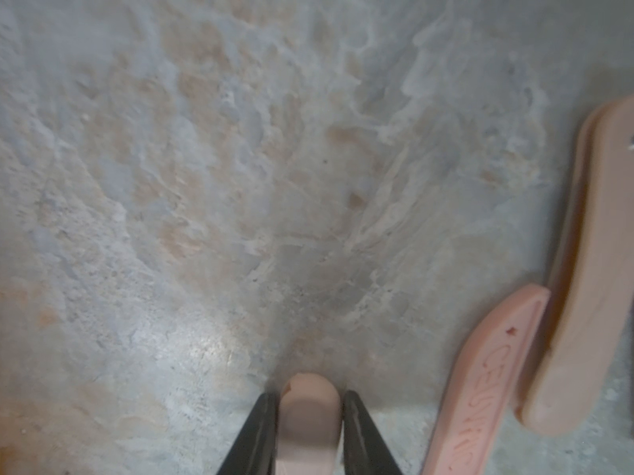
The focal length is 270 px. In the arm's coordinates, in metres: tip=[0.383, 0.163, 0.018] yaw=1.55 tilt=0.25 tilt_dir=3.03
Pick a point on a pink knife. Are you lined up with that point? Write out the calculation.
Pink knife: pixel (308, 428)
Spot straight below the gripper: (310, 400)
Gap right in the picture ~ -0.001 m
Gap up in the picture ~ -0.003 m
Picture right, in the arm's axes = (cos(yaw), sin(yaw)) = (cos(1.55), sin(1.55)) = (0.021, 1.000)
Picture up, in the arm's axes = (-sin(yaw), cos(yaw)) = (-1.000, 0.021)
Move = gap right * picture right + gap up * picture up = -0.001 * (0.021, 1.000) + (-0.003) * (-1.000, 0.021) = (0.003, -0.001) m
Target = tip + move = (0.383, 0.163) + (0.003, -0.001) = (0.386, 0.162) m
Length of the move = sqrt(0.003**2 + (-0.001)**2) = 0.003 m
Lined up (within 0.02 m)? 0.003 < 0.02, so yes
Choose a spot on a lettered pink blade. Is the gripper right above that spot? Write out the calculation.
Lettered pink blade: pixel (482, 390)
Spot straight below the gripper: (310, 400)
Gap right in the picture ~ 0.060 m
Gap up in the picture ~ 0.004 m
Picture right, in the arm's axes = (cos(yaw), sin(yaw)) = (cos(1.55), sin(1.55)) = (0.021, 1.000)
Picture up, in the arm's axes = (-sin(yaw), cos(yaw)) = (-1.000, 0.021)
Move = gap right * picture right + gap up * picture up = 0.060 * (0.021, 1.000) + 0.004 * (-1.000, 0.021) = (-0.003, 0.060) m
Target = tip + move = (0.383, 0.163) + (-0.003, 0.060) = (0.380, 0.223) m
Length of the move = sqrt((-0.003)**2 + 0.060**2) = 0.060 m
Lined up (within 0.02 m)? 0.060 >= 0.02, so no
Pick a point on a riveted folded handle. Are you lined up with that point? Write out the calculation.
Riveted folded handle: pixel (613, 254)
Spot straight below the gripper: (310, 400)
Gap right in the picture ~ 0.085 m
Gap up in the picture ~ 0.053 m
Picture right, in the arm's axes = (cos(yaw), sin(yaw)) = (cos(1.55), sin(1.55)) = (0.021, 1.000)
Picture up, in the arm's axes = (-sin(yaw), cos(yaw)) = (-1.000, 0.021)
Move = gap right * picture right + gap up * picture up = 0.085 * (0.021, 1.000) + 0.053 * (-1.000, 0.021) = (-0.051, 0.086) m
Target = tip + move = (0.383, 0.163) + (-0.051, 0.086) = (0.332, 0.249) m
Length of the move = sqrt((-0.051)**2 + 0.086**2) = 0.100 m
Lined up (within 0.02 m)? 0.100 >= 0.02, so no
